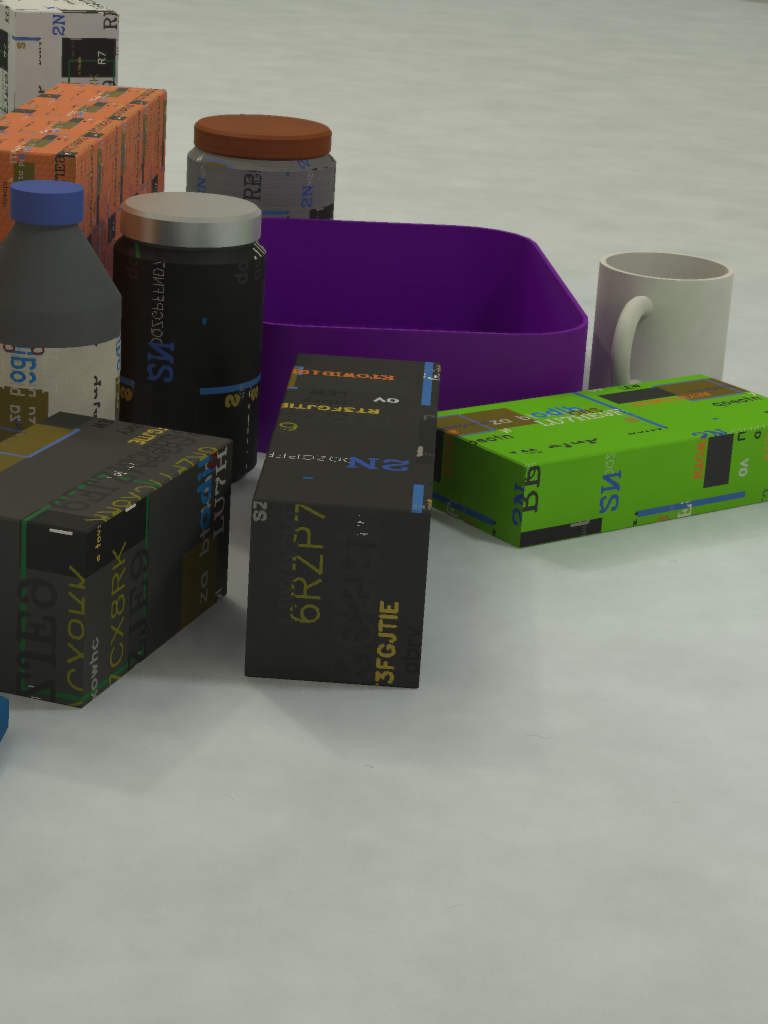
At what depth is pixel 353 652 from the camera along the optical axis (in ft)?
2.732

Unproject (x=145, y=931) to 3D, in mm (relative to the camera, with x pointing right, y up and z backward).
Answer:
(-69, -121, -655)

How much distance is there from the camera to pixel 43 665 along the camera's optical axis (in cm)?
80.1

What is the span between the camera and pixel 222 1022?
0.611 m

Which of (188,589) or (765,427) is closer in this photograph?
(188,589)

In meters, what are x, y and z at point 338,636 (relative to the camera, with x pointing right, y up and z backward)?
(-0.017, -0.045, -0.831)

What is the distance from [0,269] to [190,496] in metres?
0.140

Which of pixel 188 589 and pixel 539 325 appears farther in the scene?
pixel 539 325

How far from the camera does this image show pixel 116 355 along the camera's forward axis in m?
0.949

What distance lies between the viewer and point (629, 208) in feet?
5.836

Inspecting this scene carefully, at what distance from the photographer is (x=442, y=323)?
1.357 m

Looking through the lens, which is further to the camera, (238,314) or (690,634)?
(238,314)

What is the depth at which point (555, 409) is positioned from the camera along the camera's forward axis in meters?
1.068

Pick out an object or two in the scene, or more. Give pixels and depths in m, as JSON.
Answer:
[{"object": "box", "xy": [601, 459], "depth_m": 1.005}]

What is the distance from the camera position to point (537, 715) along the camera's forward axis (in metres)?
0.820

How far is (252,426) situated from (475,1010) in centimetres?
46.9

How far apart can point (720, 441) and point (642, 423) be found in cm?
3.7

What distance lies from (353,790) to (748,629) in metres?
0.231
